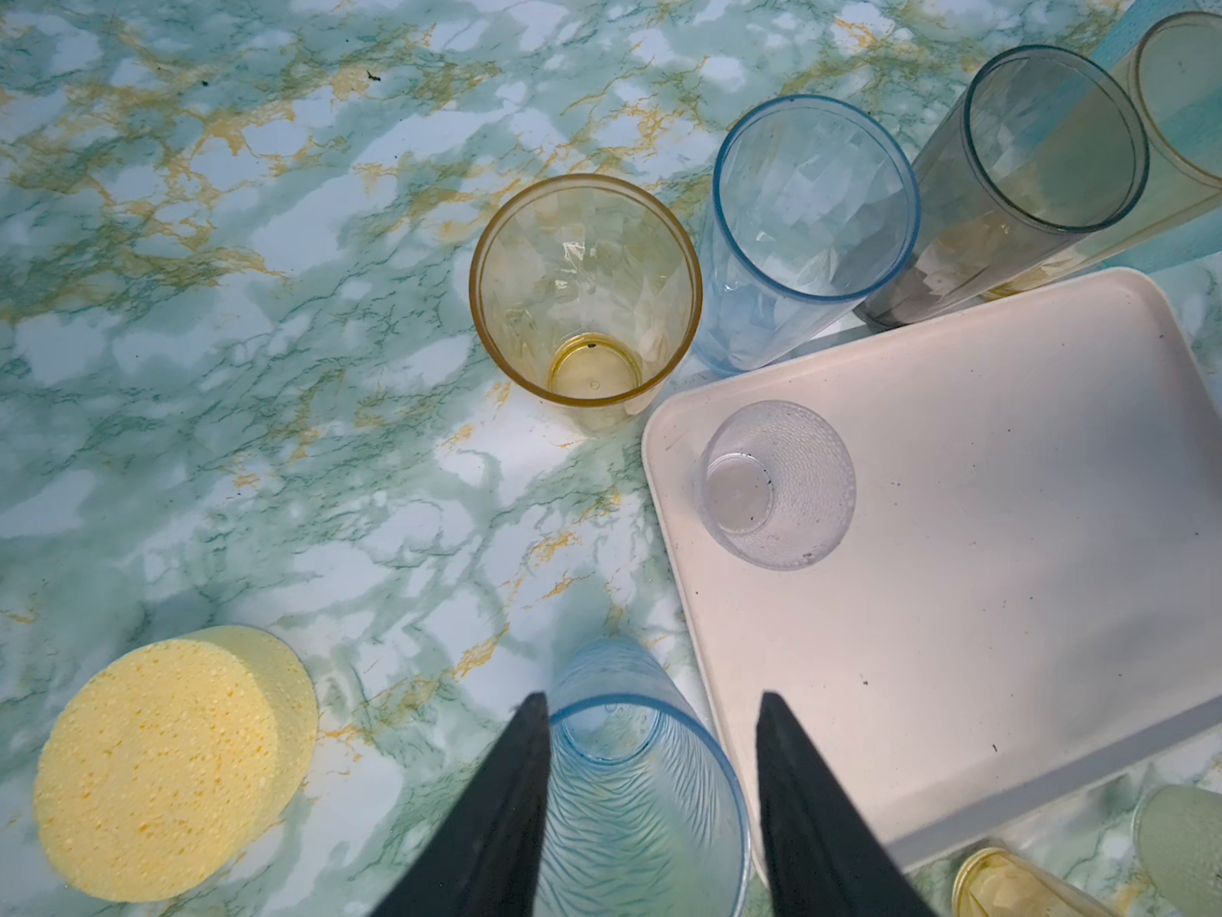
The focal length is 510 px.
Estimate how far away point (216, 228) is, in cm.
31.5
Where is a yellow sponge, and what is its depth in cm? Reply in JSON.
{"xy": [172, 763], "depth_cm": 23.5}
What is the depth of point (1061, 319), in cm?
35.6
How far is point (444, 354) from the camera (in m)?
0.32
